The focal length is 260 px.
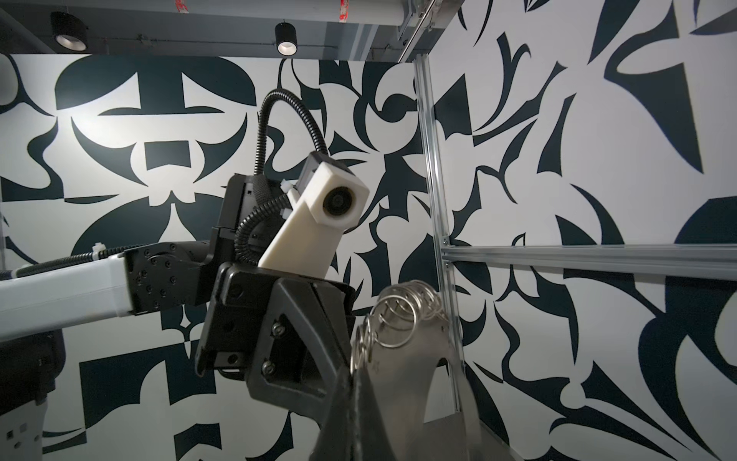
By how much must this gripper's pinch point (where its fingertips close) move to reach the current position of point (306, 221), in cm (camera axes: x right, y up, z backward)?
(-2.9, 5.7, -7.6)

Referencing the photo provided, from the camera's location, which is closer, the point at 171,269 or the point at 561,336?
the point at 171,269

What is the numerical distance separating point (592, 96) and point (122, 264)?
611 millimetres

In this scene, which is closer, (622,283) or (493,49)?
(622,283)

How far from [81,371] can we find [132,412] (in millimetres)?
138

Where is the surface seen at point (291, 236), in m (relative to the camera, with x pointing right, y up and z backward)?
(-0.041, -0.002, -0.171)

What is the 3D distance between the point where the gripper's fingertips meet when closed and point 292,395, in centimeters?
5.6

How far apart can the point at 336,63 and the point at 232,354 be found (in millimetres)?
765

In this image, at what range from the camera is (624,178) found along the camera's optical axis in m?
0.343

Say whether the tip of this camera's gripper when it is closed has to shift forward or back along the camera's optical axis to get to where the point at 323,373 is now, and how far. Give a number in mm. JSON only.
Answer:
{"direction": "forward", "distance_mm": 26}

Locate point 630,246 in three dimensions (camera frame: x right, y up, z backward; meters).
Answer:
(0.361, -0.015, -0.334)

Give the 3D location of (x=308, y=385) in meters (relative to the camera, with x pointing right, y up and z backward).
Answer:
(-0.026, -0.083, -0.152)

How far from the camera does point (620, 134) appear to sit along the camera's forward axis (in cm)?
34.2

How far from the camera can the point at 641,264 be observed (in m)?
0.312

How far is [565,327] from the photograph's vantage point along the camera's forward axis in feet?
1.464

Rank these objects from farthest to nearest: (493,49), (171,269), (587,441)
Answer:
(493,49) → (587,441) → (171,269)

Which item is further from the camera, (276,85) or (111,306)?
(276,85)

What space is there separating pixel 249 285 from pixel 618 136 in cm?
48.2

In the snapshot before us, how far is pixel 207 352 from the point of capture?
15.3cm

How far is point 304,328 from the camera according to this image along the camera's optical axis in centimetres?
13.4

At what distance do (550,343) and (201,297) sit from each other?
0.573 meters

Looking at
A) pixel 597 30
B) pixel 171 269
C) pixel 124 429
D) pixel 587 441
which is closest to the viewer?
pixel 171 269

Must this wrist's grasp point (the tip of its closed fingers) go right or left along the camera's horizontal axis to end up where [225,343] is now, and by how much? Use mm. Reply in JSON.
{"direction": "left", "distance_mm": 75}

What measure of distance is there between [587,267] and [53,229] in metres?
1.016

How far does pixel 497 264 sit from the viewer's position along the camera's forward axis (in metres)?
0.576

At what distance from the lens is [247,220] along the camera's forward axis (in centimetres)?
20.9

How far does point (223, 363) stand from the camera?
0.522ft
